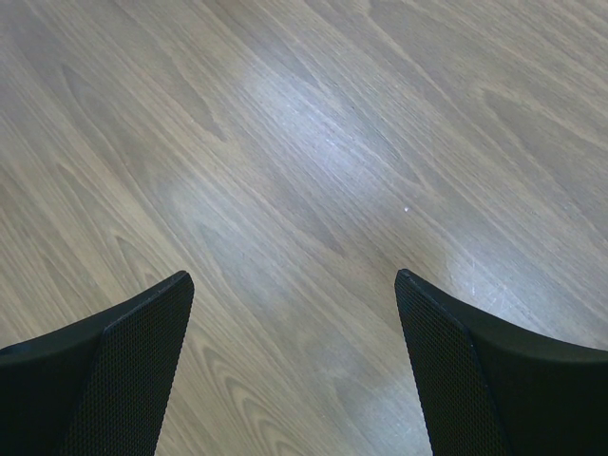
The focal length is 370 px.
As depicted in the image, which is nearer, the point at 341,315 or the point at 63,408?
the point at 63,408

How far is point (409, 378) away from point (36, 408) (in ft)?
0.767

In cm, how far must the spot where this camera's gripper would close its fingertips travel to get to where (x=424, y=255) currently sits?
13.7

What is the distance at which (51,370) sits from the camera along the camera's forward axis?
0.069 m

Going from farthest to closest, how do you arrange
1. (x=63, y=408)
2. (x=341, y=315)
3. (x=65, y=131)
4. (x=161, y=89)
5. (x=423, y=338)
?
1. (x=65, y=131)
2. (x=161, y=89)
3. (x=341, y=315)
4. (x=423, y=338)
5. (x=63, y=408)

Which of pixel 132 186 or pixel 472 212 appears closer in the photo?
pixel 472 212

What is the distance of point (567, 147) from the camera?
0.766 ft

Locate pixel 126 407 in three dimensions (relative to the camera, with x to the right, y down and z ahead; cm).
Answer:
(-4.7, 4.6, 9.6)

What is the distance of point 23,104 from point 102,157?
116mm

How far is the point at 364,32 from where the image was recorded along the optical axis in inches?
10.73

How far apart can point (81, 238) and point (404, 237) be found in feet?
0.935

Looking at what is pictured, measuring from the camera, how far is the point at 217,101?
0.304 m

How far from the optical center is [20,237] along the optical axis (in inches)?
14.13

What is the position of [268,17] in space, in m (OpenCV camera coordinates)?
(-0.030, -0.169, 0.295)

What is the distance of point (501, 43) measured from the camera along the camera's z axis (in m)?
0.247

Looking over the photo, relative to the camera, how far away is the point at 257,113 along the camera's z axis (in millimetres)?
294

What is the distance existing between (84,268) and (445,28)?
13.98 inches

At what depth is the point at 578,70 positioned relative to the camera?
0.233 meters

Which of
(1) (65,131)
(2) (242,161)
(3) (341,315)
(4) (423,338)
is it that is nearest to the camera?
(4) (423,338)

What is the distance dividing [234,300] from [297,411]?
0.096m

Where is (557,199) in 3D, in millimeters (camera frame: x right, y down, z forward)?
(159, -19, 234)

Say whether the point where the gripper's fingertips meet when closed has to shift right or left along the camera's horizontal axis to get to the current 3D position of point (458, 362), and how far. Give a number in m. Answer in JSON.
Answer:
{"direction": "right", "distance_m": 0.043}

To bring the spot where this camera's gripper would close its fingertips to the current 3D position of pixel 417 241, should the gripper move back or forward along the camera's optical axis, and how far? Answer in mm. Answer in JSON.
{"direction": "forward", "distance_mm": 107}

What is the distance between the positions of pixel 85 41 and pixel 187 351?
11.87 inches

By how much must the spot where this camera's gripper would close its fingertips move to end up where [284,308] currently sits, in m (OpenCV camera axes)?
(-0.011, 0.039, 0.132)

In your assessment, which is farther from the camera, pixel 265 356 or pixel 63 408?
pixel 265 356

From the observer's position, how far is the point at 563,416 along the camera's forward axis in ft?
0.180
